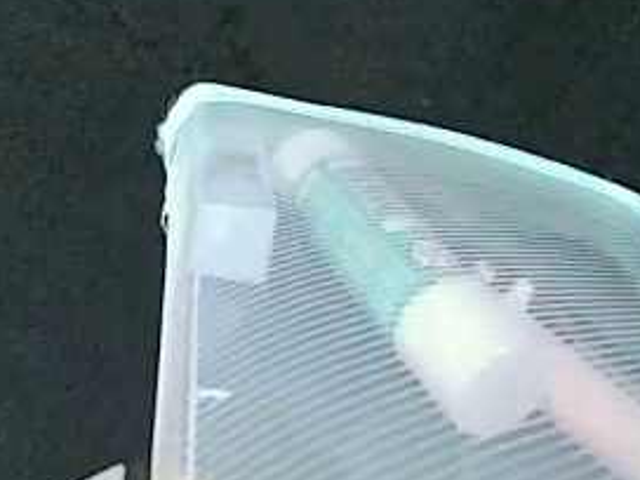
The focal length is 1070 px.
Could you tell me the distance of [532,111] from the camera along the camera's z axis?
0.28 meters

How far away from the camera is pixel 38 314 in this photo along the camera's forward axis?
265 mm

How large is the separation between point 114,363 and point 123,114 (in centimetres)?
6.3

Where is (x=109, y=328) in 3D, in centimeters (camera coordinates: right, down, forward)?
(-5.3, 2.2, 26.7)

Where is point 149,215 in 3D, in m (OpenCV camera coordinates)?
(-0.043, -0.006, 0.270)

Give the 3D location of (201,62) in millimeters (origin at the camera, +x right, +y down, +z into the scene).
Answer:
(-30, -45, 273)

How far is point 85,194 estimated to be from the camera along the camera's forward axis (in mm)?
268

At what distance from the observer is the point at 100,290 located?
0.27 m

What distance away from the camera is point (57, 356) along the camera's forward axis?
265 mm

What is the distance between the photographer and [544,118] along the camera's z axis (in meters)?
0.28

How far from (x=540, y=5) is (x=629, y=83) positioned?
3.0 centimetres

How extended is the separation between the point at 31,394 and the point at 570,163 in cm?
14.9

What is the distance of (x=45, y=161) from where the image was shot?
0.27 m

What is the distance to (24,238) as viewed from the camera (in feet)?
0.87

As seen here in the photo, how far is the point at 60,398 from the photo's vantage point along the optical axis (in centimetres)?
26.5
